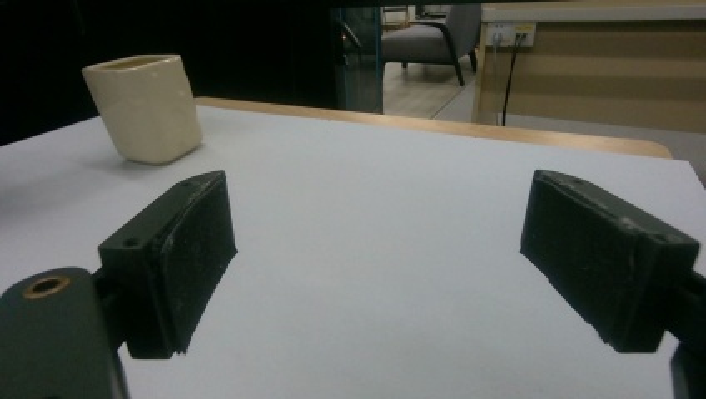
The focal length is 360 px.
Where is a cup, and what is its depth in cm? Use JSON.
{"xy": [145, 103], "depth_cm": 37.8}
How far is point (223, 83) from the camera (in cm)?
160.6
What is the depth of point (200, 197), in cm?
8.7
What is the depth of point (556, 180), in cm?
8.8
